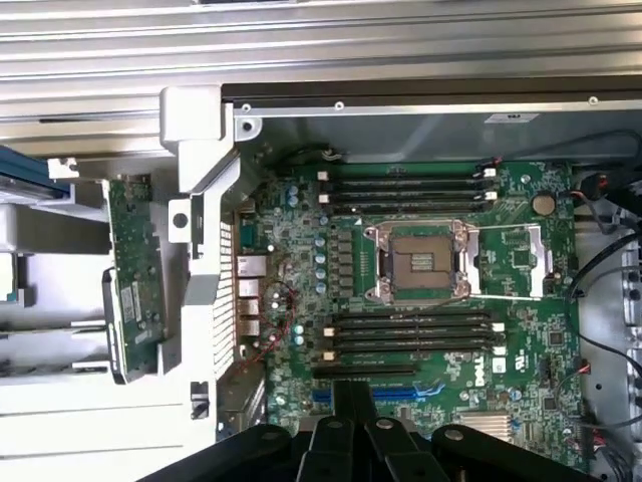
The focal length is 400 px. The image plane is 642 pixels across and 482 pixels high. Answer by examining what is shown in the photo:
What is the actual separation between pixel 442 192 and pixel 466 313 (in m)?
0.112

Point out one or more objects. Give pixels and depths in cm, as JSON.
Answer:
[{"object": "CPU socket", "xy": [415, 264], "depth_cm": 35.8}, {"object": "ram", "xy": [136, 272], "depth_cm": 31.0}]

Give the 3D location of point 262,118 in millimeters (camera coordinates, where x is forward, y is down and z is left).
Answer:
(215, -69, 32)

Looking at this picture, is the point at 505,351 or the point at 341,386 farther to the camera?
the point at 505,351

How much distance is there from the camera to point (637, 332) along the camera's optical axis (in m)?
0.363

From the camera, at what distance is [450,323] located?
0.355 meters

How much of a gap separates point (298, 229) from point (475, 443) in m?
0.278

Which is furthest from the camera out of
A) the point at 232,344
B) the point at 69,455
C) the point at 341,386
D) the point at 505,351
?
the point at 69,455

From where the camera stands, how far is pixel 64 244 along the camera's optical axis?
0.939 ft

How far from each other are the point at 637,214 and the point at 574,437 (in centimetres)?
20.8

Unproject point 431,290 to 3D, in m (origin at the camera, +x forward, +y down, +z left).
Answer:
(0.358, 0.041, -0.101)

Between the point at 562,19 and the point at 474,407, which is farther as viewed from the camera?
the point at 562,19

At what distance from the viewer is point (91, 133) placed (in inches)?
15.17

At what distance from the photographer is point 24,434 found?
0.375 m

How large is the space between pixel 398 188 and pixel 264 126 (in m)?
0.173

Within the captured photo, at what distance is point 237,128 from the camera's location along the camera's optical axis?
214 mm

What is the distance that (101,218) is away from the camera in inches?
14.80

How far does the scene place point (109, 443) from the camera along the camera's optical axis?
14.73 inches
